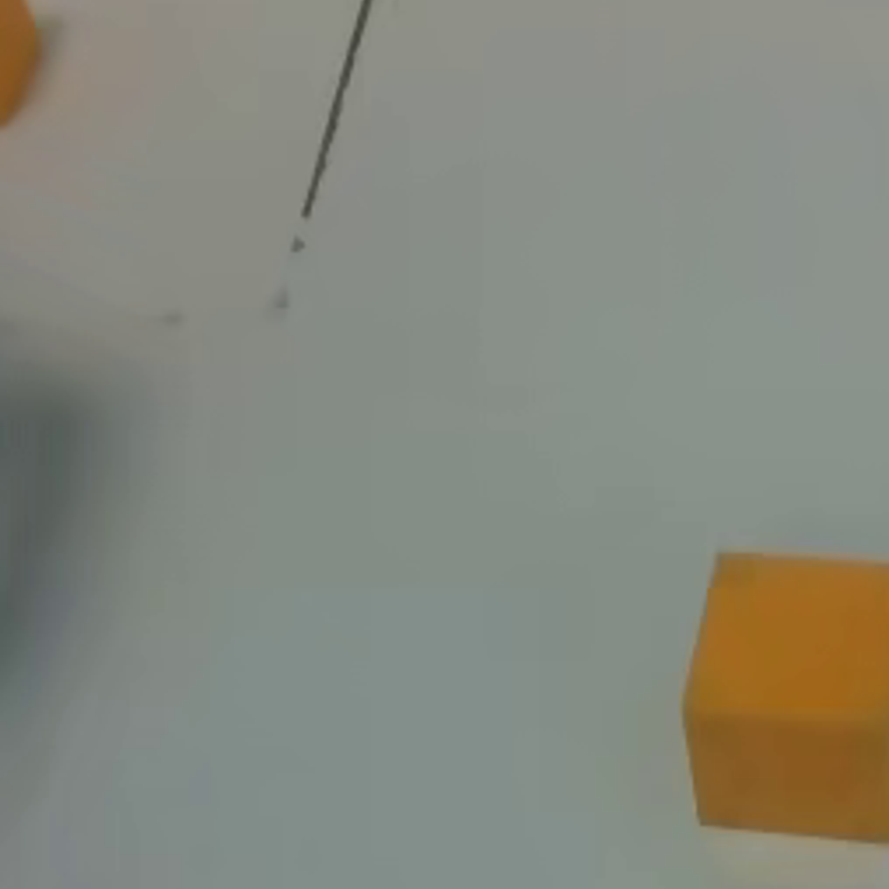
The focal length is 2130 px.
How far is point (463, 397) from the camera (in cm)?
51.2
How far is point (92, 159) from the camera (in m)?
0.584
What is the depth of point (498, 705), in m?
0.451
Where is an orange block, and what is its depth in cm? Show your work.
Pixel: (799, 677)
Endpoints: (790, 832), (804, 559)
Span in the image = sqrt((804 - 790)^2 + (832 - 559)^2) = 273 px
Physical span: about 5.3 cm
Depth = focal length * physical span / span in the image = 2130 * 5.3 / 273 = 41.4 cm
